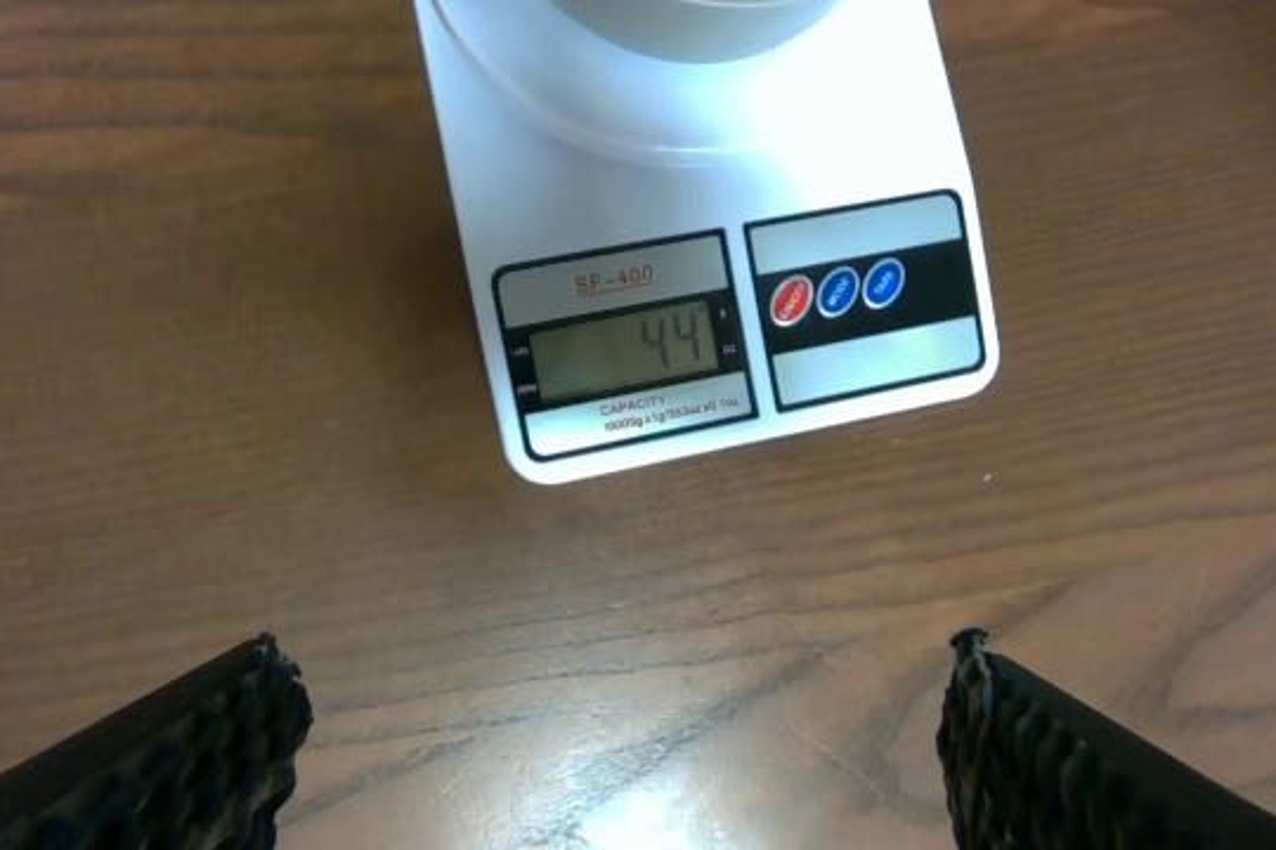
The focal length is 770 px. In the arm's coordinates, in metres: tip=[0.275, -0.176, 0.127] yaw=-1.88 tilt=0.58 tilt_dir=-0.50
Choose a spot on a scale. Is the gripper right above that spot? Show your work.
Scale: pixel (695, 449)
Where the gripper would land: (571, 590)
Error right in the image ≈ 0.034 m
Error up in the image ≈ 0.041 m
Image right, in the arm's axes = (cos(yaw), sin(yaw)) = (cos(-1.88), sin(-1.88)) = (-0.304, -0.953)
Image up, in the arm's axes = (-sin(yaw), cos(yaw)) = (0.953, -0.304)
Move = error right × image right + error up × image up = 0.034 × (-0.304, -0.953) + 0.041 × (0.953, -0.304) = (0.029, -0.045) m
Target = tip + move = (0.275, -0.176) + (0.029, -0.045) = (0.304, -0.221) m
Distance to move = √(0.029² + (-0.045)²) = 0.054 m
Lined up (within 0.02 m)? 0.054 ≥ 0.02, so no
